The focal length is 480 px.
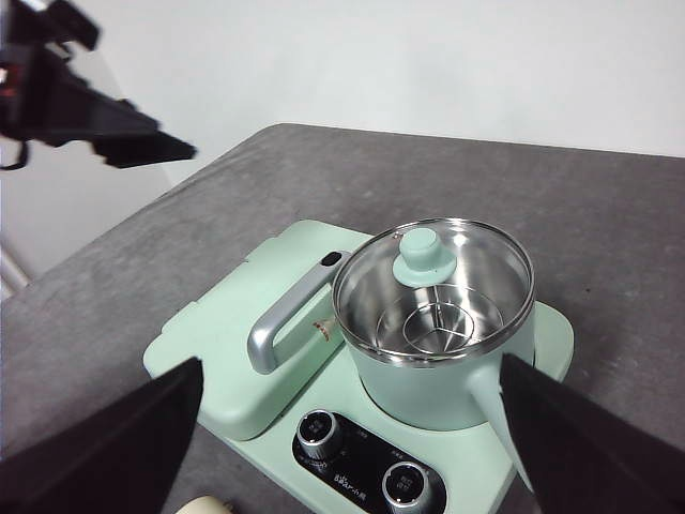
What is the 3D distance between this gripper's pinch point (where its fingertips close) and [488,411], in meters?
0.226

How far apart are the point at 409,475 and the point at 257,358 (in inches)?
6.21

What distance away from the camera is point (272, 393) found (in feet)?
1.344

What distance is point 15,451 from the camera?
537 mm

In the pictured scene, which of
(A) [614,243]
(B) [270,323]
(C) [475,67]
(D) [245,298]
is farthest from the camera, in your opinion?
(C) [475,67]

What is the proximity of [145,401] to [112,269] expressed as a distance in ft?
2.544

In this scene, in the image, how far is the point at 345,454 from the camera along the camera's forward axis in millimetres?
377

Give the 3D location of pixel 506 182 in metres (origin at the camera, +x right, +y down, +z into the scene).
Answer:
(0.229, -0.108, 0.711)

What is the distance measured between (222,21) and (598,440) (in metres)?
1.137

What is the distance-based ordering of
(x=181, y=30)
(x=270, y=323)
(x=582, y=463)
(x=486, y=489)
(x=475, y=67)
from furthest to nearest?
1. (x=181, y=30)
2. (x=475, y=67)
3. (x=270, y=323)
4. (x=486, y=489)
5. (x=582, y=463)

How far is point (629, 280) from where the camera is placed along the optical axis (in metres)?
0.515

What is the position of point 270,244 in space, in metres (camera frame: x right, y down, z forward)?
(-0.097, -0.013, 0.578)

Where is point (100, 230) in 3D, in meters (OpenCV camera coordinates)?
(-0.785, -0.078, 1.518)

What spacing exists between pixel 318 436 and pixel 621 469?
12.88 inches

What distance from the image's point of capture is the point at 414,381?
341mm

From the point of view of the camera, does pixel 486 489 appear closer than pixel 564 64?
Yes

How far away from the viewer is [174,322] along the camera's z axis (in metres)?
0.507

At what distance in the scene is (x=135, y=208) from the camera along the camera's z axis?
1586mm

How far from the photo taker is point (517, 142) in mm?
790

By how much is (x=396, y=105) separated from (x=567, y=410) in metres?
0.865

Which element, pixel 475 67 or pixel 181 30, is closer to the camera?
pixel 475 67

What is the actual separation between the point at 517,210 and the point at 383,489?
1.447 feet

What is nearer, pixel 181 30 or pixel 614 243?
pixel 614 243

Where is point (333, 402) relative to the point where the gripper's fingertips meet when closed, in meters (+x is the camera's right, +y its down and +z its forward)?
(-0.016, 0.097, 0.296)

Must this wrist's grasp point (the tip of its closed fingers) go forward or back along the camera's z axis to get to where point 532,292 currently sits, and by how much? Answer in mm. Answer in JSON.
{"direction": "forward", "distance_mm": 219}

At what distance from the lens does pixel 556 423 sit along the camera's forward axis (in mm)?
93

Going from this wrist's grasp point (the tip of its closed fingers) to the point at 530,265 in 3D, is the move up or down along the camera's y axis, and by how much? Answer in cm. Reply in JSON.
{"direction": "up", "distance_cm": 2.3}
